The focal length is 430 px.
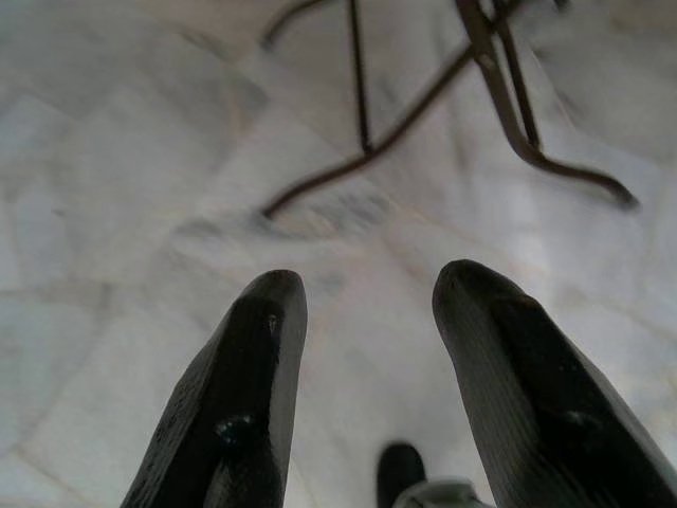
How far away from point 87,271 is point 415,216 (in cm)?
62.3

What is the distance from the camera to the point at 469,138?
0.840m

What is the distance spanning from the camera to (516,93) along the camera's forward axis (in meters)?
0.713

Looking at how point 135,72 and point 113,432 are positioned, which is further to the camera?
point 135,72

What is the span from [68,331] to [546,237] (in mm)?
884

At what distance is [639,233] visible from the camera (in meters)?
0.756

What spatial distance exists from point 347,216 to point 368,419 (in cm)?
34.8

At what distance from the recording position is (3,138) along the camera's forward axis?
0.894 meters

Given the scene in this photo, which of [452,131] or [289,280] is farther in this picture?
[452,131]

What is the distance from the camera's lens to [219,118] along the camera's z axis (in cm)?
87.1

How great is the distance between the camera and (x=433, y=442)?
2.085 ft

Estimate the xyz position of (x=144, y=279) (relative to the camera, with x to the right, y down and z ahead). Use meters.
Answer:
(-0.368, 0.045, 0.794)

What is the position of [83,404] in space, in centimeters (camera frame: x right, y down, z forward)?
(-43.9, 25.1, 72.1)

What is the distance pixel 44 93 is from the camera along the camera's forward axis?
915 millimetres

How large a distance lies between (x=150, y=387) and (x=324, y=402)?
0.964 ft

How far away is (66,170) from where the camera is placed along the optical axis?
33.95 inches

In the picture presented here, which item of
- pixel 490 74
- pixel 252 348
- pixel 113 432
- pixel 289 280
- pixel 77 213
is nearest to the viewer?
pixel 252 348

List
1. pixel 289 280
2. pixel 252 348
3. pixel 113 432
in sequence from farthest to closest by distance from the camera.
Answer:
pixel 113 432
pixel 289 280
pixel 252 348

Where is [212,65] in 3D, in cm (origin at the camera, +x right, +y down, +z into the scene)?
(-27.7, -40.3, 90.4)

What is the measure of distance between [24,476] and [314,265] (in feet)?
1.859

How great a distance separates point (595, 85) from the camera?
2.845 feet

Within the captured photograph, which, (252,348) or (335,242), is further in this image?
(335,242)

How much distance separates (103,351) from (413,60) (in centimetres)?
82.6
